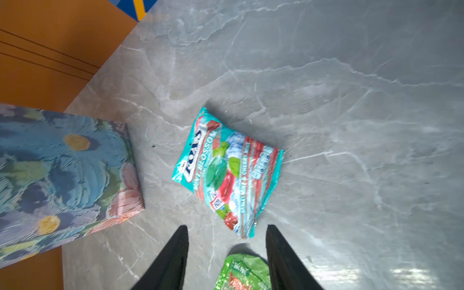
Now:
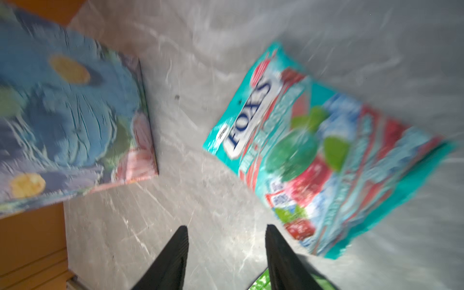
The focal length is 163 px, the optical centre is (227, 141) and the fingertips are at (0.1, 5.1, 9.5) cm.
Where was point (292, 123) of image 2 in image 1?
[213, 153]
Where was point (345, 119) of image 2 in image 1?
[236, 146]
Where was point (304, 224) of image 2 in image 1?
[231, 216]
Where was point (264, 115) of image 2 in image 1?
[200, 150]
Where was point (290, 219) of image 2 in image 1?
[224, 215]
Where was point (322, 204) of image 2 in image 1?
[235, 199]
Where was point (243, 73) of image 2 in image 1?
[191, 125]
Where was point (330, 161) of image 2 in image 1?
[233, 171]
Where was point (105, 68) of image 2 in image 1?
[100, 135]
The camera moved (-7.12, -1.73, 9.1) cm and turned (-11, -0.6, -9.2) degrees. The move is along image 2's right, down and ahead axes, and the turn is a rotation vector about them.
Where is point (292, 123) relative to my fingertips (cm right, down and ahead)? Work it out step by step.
In image 1: (213, 153)
Lens distortion: small
Without the rotation = (213, 153) rotated by (11, 0.6, 9.2) degrees = (215, 119)
Shift in x = 215 - 292 = -77 px
Pixels from centre = 215 - 227 = -12 px
Depth = (focal length × move right - pixels from centre × move ahead) / shift = (163 × (-7.12) - (-12) × 9.1) / (-77) = (-1160.56 - (-109.2)) / (-77) = -1051.36 / (-77) = 13.7 cm
Right of the camera = (x - centre x) × depth / focal length = (292 - 227) × 13.7 / 163 = 5.5 cm
Down from the camera = (y - centre y) × depth / focal length = (123 - 141) × 13.7 / 163 = -1.5 cm
Offset = (right, down, depth) - fingertips = (5.5, -1.5, 13.7) - (0.1, 5.1, 9.5) = (5.4, -6.6, 4.2) cm
Between the fingers? no
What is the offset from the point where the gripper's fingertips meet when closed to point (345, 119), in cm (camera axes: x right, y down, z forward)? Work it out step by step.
In image 1: (236, 146)
Lens distortion: small
Without the rotation = (236, 146) rotated by (11, 0.6, 9.2) degrees = (239, 116)
Shift in x = 239 - 345 = -106 px
Pixels from centre = 239 - 227 = 12 px
Depth = (focal length × move right - pixels from centre × move ahead) / shift = (163 × (-7.12) - 12 × 9.1) / (-106) = (-1160.56 - 109.2) / (-106) = -1269.76 / (-106) = 12.0 cm
Right of the camera ≈ 8.8 cm
Down from the camera ≈ -1.5 cm
Offset = (right, down, depth) - fingertips = (8.8, -1.5, 12.0) - (0.1, 5.1, 9.5) = (8.7, -6.6, 2.5) cm
Between the fingers? no
